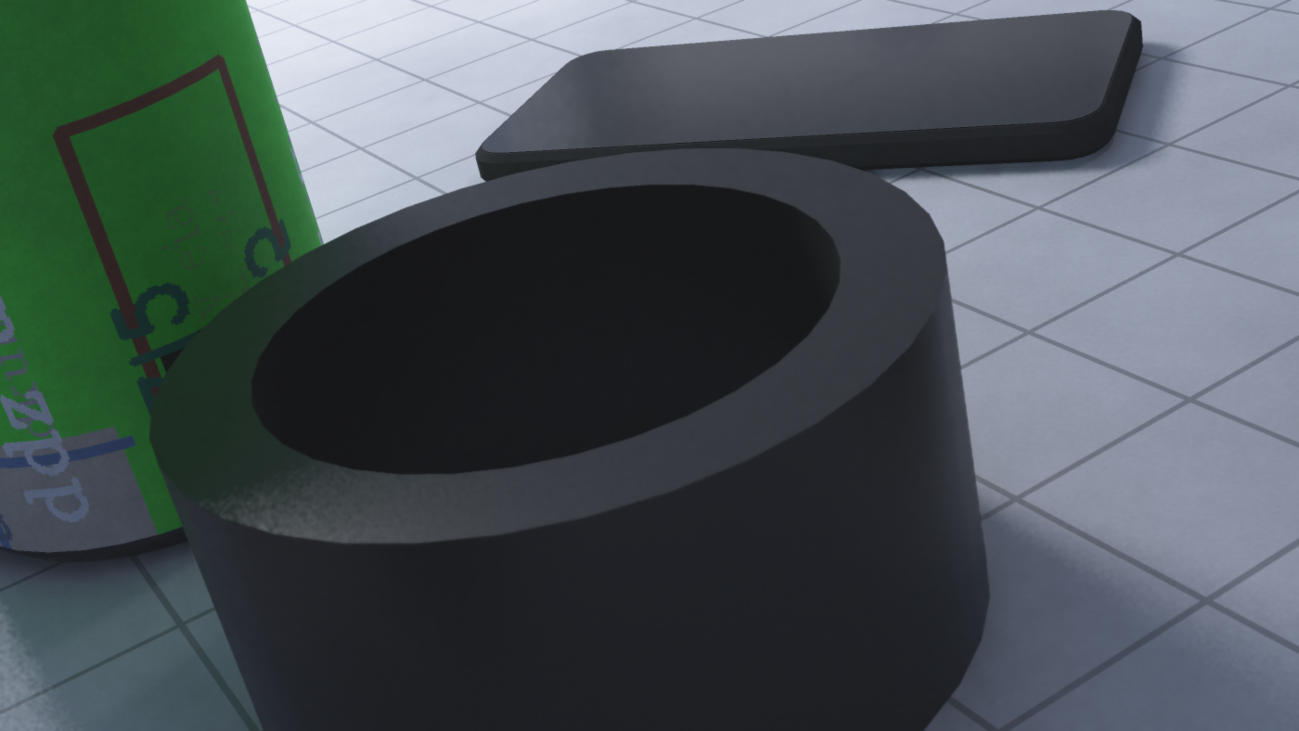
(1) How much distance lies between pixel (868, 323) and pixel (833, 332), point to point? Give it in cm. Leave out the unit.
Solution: 0.4
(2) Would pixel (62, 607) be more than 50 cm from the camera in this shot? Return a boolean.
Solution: false
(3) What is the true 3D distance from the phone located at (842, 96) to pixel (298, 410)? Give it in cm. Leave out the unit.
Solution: 18.4
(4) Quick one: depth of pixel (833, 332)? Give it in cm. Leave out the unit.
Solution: 19.6
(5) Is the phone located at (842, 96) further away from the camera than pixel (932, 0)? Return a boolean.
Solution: false
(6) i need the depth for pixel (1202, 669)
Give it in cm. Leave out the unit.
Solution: 20.5
